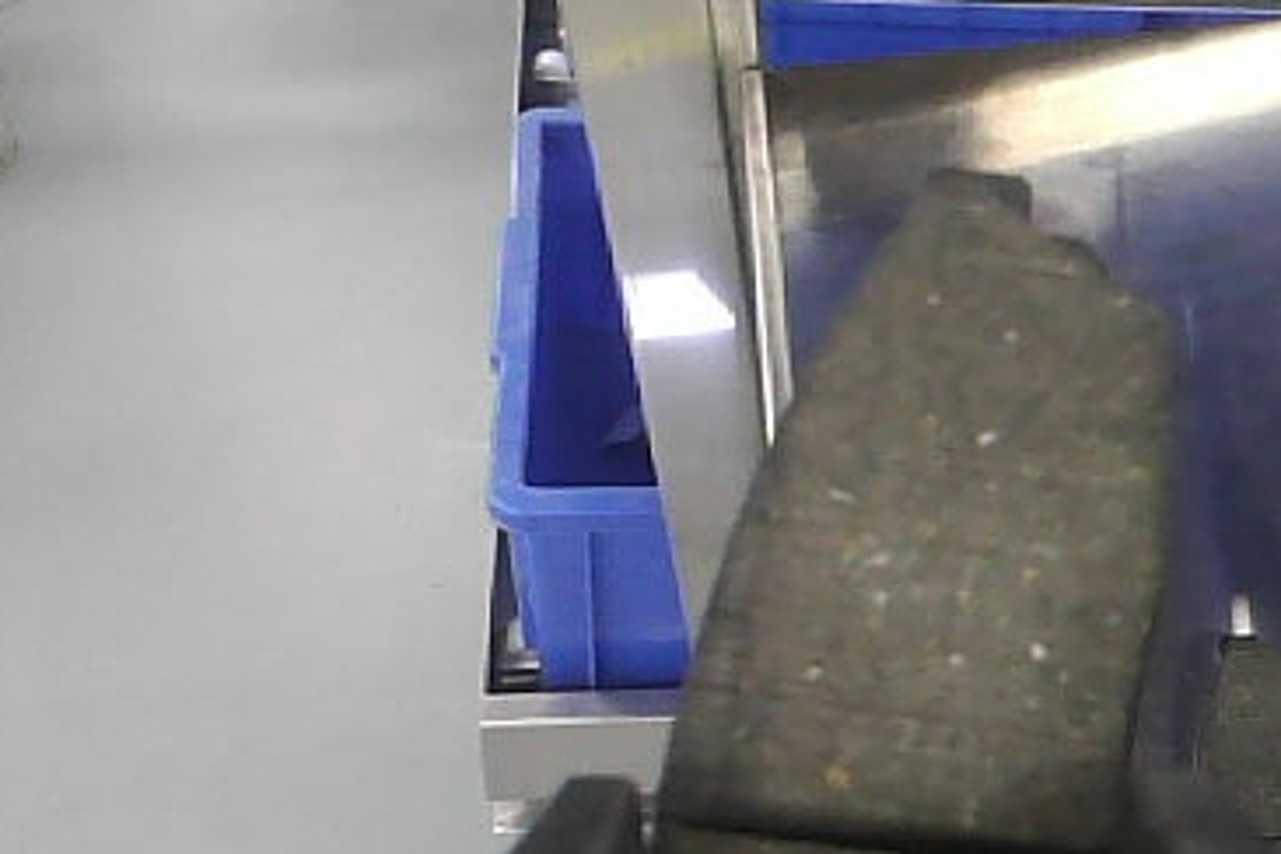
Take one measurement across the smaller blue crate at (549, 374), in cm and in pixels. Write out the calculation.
True size ~ 30.0 cm
Edge pixels: (514, 196), (612, 687)
Apparent size = sqrt((612 - 514)**2 + (687 - 196)**2) = 501 px
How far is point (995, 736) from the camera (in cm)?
11.6
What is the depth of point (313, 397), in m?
1.634
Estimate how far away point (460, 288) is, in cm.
174.3
